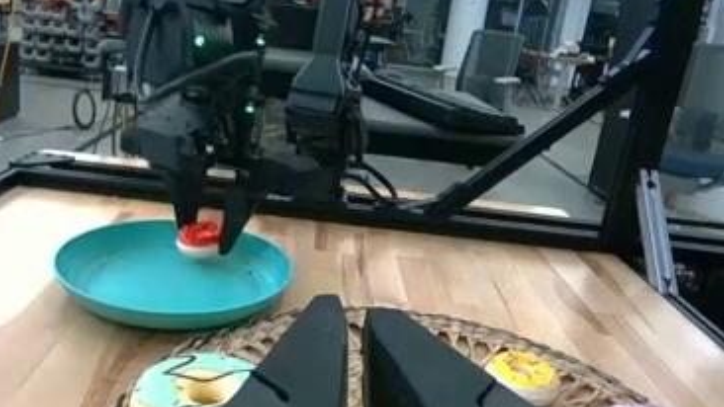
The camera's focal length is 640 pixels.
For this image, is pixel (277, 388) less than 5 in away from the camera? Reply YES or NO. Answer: YES
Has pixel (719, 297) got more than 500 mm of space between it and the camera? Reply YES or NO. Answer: YES
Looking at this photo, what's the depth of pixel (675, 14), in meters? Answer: 0.647 m
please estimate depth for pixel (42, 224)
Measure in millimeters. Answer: 476 mm
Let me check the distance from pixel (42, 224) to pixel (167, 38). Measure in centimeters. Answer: 17.3 cm
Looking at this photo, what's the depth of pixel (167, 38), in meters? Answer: 0.463 m
